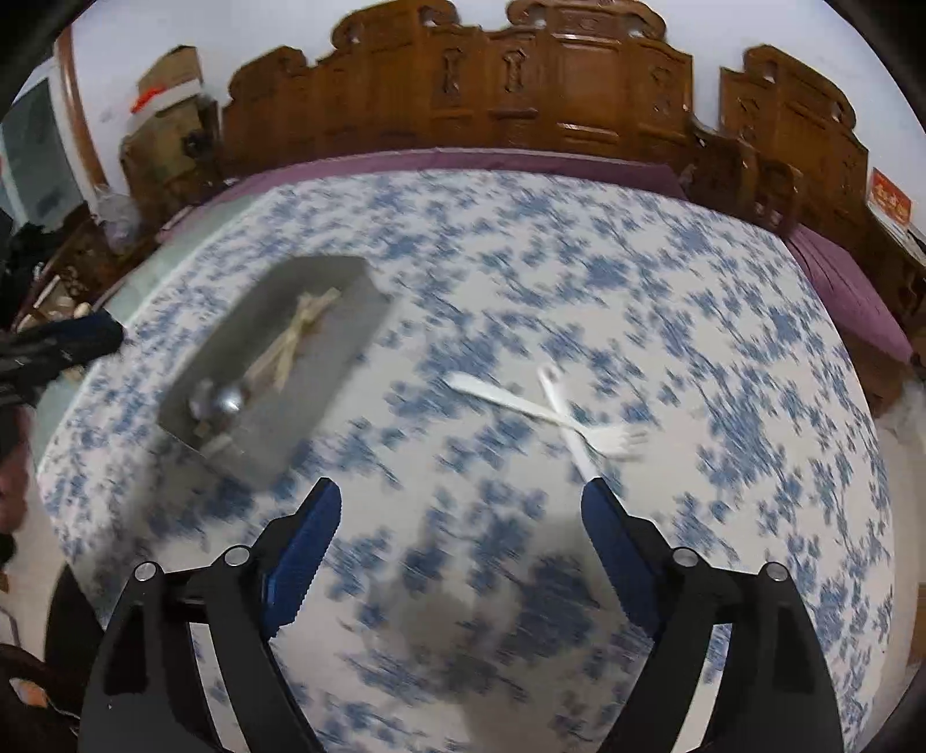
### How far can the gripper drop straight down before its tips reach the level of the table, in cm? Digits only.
8.2

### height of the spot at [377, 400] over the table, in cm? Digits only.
0.0

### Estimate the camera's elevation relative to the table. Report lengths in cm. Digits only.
20.7

